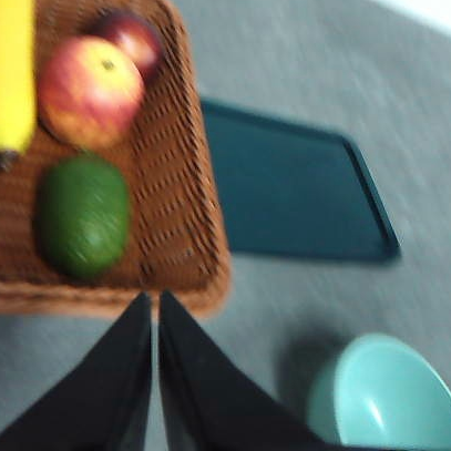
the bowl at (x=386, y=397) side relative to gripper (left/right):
right
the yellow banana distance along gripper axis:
24.1 centimeters
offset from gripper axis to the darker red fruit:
1.9 centimeters to the left; 4.5 centimeters up
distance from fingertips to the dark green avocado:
16.7 centimeters
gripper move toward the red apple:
4.4 centimeters to the left; 1.4 centimeters up; 21.8 centimeters forward
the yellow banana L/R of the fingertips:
left
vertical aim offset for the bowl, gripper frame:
20.8 centimeters down
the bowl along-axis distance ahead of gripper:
19.2 centimeters
